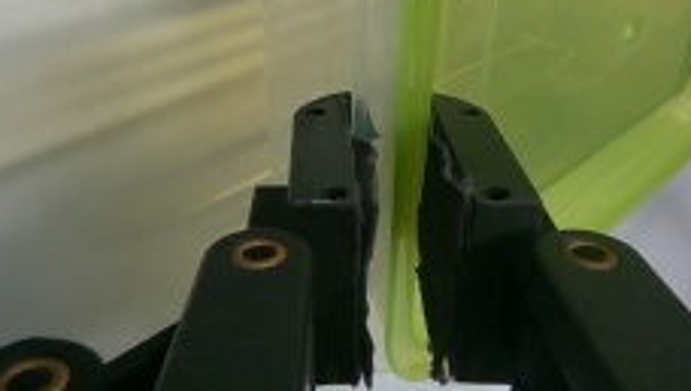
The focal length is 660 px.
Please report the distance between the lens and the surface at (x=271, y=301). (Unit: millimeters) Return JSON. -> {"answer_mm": 65}
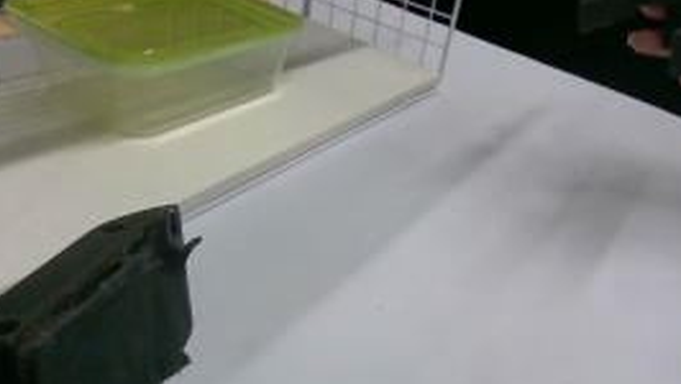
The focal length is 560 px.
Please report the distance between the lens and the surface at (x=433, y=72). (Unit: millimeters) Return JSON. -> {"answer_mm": 484}
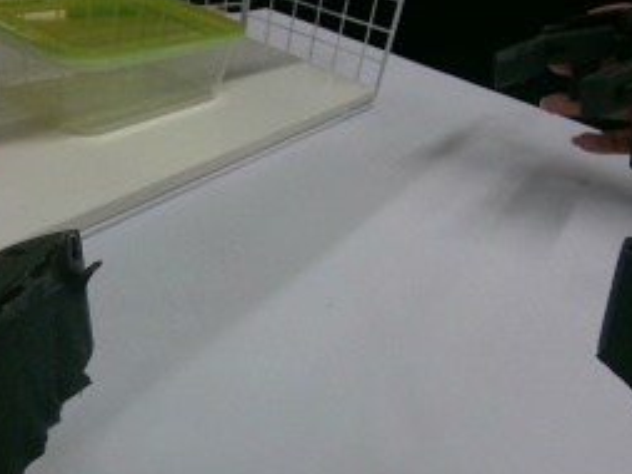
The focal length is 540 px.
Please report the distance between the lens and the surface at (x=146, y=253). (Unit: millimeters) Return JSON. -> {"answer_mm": 252}
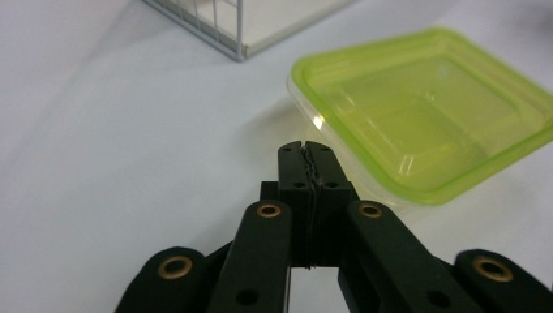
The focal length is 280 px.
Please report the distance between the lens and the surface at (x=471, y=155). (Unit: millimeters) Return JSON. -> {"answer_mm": 199}
